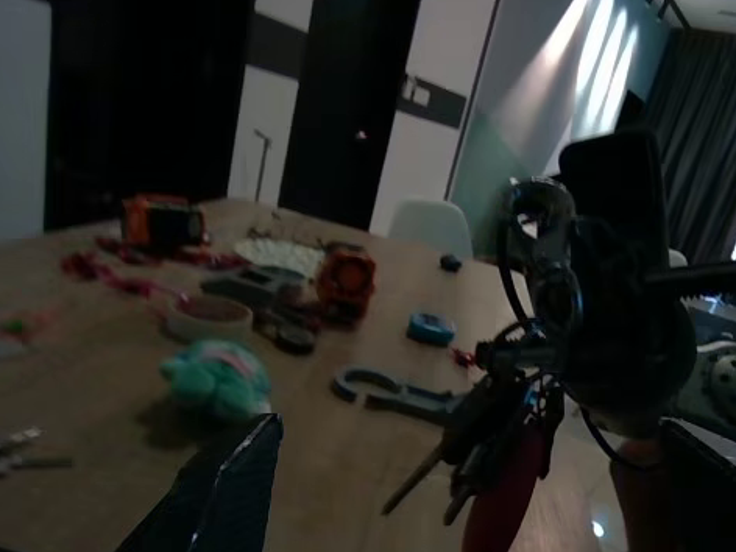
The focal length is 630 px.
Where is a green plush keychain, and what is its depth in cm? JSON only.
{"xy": [219, 378], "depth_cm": 44.3}
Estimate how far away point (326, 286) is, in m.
0.74
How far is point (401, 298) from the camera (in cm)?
90.8
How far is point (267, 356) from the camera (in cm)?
58.6
